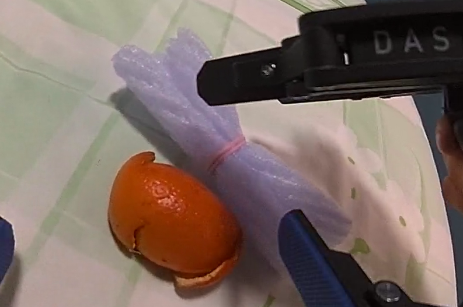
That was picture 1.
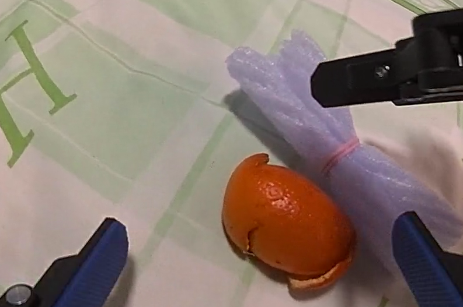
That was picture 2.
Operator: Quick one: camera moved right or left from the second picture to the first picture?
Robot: Right.
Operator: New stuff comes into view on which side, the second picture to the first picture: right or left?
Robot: Right.
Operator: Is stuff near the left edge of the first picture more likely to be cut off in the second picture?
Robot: No.
